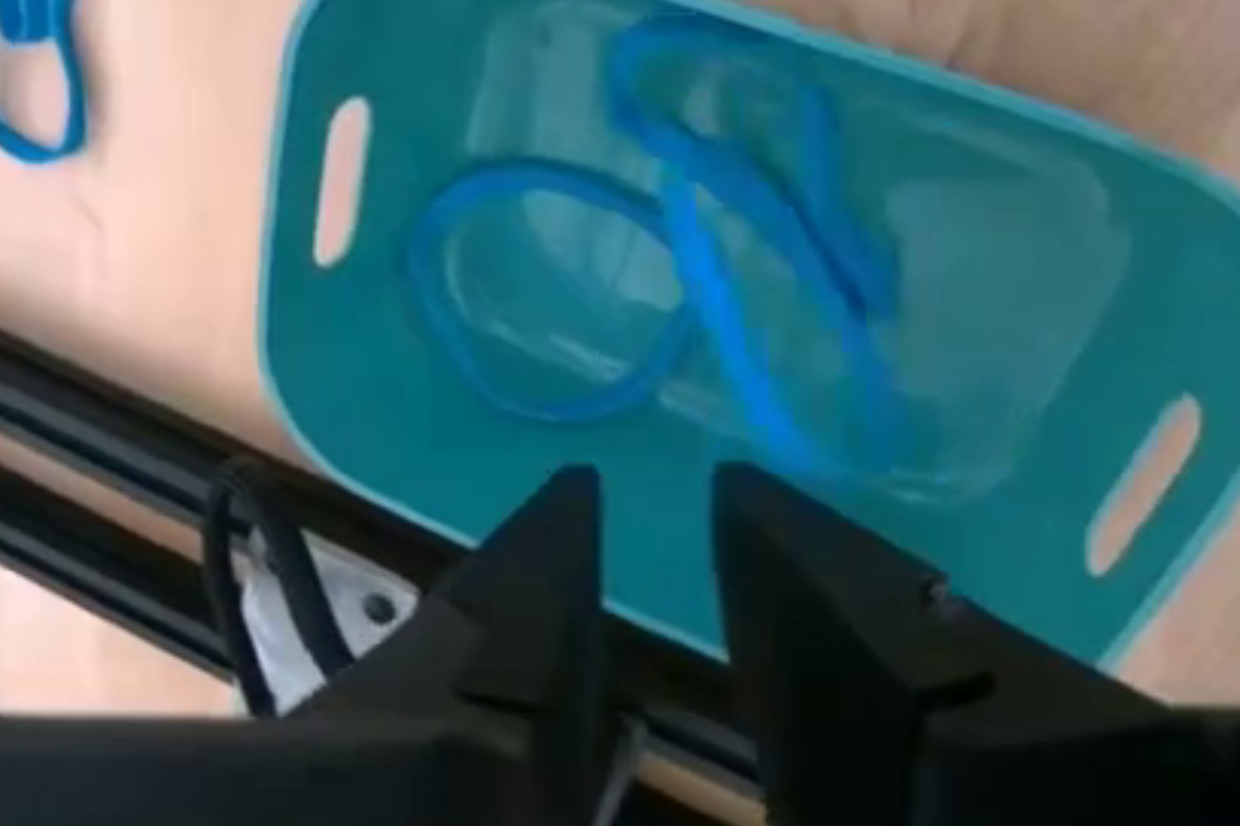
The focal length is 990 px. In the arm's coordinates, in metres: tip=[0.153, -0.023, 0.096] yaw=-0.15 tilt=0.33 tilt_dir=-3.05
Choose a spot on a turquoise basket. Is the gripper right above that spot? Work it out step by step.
Turquoise basket: pixel (1235, 277)
Where the gripper would land: (769, 244)
Offset right in the image ≈ 0.067 m
Offset up in the image ≈ 0.015 m (measured parallel to the ground, though from here the point appears below the landing spot)
Image right, in the arm's axes = (cos(yaw), sin(yaw)) = (cos(-0.15), sin(-0.15)) = (0.989, -0.149)
Image up, in the arm's axes = (-sin(yaw), cos(yaw)) = (0.149, 0.989)
Move = offset right × image right + offset up × image up = 0.067 × (0.989, -0.149) + 0.015 × (0.149, 0.989) = (0.068, 0.005) m
Target = tip + move = (0.153, -0.023) + (0.068, 0.005) = (0.221, -0.018) m
Distance to move = √(0.068² + 0.005²) = 0.068 m
Lined up (within 0.02 m)? 0.068 ≥ 0.02, so no
